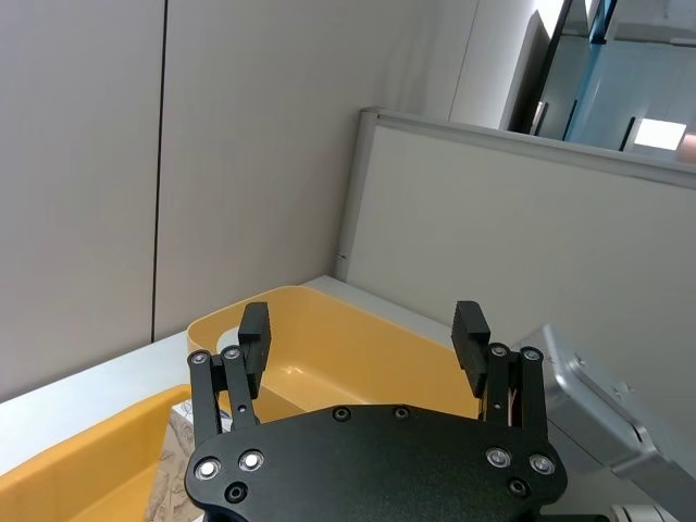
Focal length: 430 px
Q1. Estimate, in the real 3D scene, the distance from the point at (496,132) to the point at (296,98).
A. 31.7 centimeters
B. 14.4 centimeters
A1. A

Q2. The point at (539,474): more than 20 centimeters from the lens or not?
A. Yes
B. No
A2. B

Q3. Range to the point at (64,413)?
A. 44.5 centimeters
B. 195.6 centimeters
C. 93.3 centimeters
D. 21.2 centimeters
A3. A

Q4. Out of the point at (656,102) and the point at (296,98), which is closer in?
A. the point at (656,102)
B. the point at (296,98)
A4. B

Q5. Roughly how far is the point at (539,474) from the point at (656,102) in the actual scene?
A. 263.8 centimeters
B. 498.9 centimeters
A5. A

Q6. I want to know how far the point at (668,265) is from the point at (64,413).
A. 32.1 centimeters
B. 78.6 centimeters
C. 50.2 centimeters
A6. B

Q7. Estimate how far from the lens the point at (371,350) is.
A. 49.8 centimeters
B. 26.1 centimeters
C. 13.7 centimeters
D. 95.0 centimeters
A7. A

